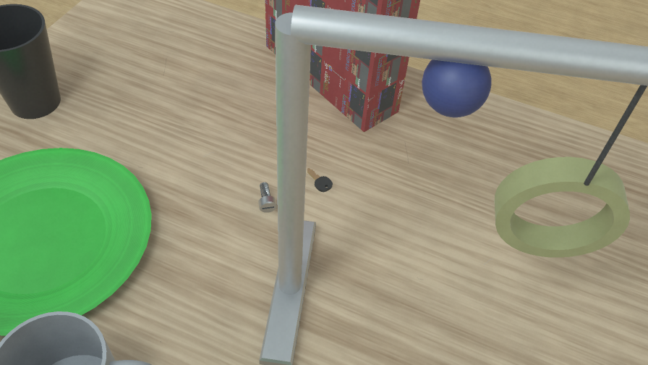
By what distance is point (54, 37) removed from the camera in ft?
2.809

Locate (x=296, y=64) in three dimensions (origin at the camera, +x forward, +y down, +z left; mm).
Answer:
(392, -73, 17)

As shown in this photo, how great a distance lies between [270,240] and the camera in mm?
667

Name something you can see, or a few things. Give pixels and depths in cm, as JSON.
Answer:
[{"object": "bolt", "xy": [266, 199], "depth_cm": 67.7}, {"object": "ball", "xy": [455, 87], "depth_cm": 37.9}, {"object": "cup", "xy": [27, 63], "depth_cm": 69.2}]

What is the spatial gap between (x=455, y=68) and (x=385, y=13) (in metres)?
0.283

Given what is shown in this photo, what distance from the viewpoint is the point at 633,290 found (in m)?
0.650

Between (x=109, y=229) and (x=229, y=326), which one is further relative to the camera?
(x=109, y=229)

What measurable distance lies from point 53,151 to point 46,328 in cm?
25.1

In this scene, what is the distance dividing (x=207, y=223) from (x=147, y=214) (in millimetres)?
63

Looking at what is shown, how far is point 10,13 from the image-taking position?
0.721 m

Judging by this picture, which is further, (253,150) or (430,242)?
(253,150)

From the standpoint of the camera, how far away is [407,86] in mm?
828

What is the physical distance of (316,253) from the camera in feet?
2.162

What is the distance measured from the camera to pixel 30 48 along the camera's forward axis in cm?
68.2

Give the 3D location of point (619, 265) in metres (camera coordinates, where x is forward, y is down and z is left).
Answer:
(0.668, 0.087, -0.311)

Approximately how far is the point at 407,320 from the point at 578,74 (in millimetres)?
321

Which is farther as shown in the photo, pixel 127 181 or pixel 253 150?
pixel 253 150

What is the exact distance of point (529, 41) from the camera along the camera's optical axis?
365mm
